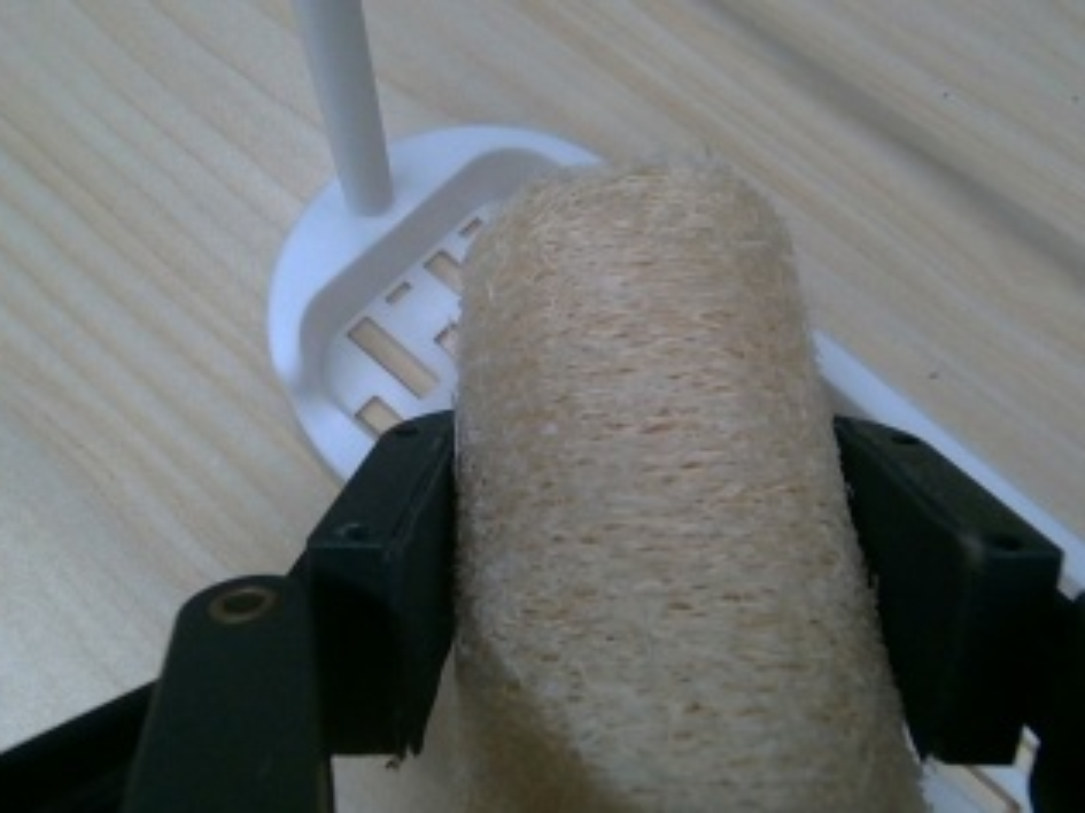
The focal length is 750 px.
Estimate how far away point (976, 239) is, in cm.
15.1
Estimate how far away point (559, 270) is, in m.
0.071
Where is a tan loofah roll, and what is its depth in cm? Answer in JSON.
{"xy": [680, 697], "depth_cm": 5.8}
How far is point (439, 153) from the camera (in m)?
0.122
